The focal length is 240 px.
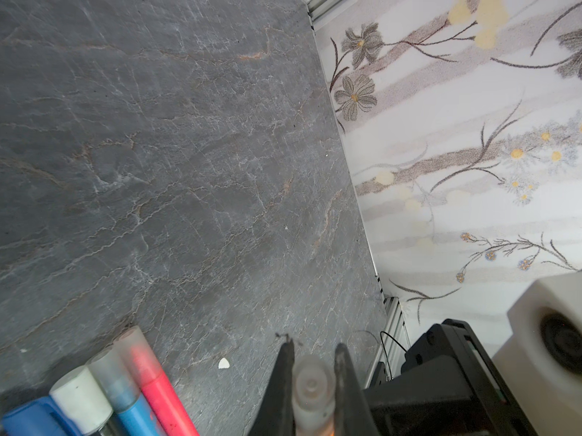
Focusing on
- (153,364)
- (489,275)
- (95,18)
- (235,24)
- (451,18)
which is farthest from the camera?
(489,275)

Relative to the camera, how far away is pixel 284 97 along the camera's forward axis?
0.387 m

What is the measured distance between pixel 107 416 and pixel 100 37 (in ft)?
0.806

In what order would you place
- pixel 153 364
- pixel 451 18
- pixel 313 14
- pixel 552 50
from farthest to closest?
pixel 313 14 > pixel 451 18 > pixel 552 50 > pixel 153 364

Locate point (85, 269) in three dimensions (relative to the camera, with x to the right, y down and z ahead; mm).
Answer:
(-130, 31, 169)

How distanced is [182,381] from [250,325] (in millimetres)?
74

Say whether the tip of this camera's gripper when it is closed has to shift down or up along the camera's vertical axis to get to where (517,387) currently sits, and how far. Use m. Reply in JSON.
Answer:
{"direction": "down", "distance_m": 0.026}

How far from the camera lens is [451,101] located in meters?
0.485

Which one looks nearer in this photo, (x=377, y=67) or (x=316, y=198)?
(x=316, y=198)

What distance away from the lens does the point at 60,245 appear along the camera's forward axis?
0.162 metres

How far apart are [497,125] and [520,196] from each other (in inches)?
5.71

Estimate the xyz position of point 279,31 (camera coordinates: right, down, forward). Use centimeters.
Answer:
(-1.7, -29.3, 41.0)

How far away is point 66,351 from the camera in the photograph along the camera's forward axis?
157 mm

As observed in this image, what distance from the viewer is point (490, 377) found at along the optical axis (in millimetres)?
116

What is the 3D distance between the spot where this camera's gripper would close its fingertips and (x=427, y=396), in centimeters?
6.2

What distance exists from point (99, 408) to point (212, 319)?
0.087m

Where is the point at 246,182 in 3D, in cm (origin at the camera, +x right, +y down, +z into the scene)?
(-5.0, -4.0, 29.2)

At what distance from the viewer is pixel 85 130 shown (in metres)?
0.181

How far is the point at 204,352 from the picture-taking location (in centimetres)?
21.9

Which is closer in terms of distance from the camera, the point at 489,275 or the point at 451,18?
the point at 451,18

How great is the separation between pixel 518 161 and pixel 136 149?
630 mm

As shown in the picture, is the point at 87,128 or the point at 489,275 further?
the point at 489,275

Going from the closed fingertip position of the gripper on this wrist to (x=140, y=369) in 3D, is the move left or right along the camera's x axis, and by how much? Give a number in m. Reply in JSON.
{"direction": "left", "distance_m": 0.108}

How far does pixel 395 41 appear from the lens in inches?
20.29

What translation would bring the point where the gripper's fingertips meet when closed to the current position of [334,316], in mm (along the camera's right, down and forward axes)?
(63, 99, 296)

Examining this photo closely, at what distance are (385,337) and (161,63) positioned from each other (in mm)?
591

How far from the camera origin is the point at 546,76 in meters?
0.397
